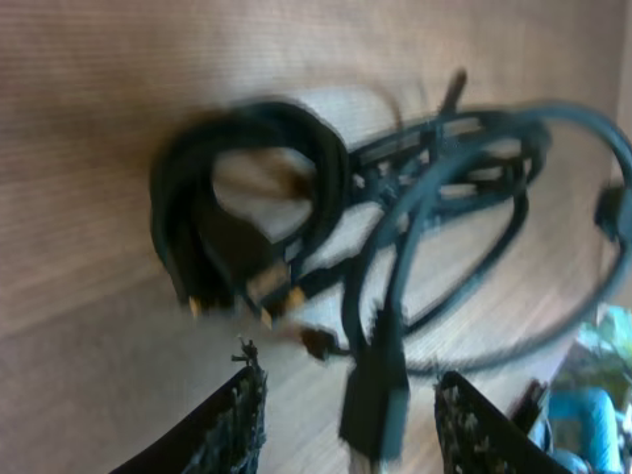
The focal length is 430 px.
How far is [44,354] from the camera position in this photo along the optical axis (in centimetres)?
14.0

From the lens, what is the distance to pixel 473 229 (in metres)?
0.347

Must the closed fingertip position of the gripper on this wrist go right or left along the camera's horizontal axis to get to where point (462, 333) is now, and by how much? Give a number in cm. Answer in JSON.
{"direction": "right", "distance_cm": 12.0}

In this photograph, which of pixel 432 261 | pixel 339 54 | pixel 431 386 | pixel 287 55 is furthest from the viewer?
pixel 431 386

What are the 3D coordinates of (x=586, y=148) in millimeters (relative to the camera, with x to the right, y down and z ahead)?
(392, -129, 580)

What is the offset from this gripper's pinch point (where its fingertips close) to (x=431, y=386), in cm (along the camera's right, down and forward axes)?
(8.4, 8.6, 24.0)

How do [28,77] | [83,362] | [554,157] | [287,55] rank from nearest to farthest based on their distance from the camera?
[28,77] < [83,362] < [287,55] < [554,157]

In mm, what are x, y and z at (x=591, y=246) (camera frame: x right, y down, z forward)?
(483, 17, 700)

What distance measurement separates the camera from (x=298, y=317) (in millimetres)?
216

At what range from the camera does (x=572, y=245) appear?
0.599 meters

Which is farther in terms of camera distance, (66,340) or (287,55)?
(287,55)

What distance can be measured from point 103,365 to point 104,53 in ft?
0.337

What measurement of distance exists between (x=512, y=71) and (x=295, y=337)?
0.997ft

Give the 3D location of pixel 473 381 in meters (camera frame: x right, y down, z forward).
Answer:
(0.152, 0.139, 0.398)

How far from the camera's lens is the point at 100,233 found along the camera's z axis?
0.147 m

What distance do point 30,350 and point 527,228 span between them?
442mm

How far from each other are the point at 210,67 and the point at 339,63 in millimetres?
72

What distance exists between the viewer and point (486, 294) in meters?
0.388

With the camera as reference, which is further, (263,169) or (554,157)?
(554,157)

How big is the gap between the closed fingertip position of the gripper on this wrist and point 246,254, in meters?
0.057

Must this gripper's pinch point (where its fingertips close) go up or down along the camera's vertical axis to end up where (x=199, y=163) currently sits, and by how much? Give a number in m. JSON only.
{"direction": "up", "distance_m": 0.060}

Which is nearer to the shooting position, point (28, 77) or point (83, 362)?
point (28, 77)

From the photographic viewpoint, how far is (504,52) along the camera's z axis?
343 mm

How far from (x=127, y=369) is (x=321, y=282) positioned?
0.076 m

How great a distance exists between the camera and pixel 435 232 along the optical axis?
0.992 ft

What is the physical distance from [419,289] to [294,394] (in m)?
0.122

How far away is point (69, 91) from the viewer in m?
0.135
